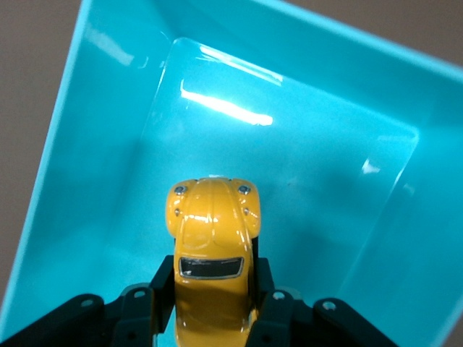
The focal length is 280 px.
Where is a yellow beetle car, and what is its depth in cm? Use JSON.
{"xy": [213, 213], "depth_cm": 13.4}
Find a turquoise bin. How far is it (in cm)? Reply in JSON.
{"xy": [268, 93], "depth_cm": 23.1}
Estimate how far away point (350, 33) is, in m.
0.132
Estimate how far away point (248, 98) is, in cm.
23.3
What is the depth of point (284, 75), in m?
0.227
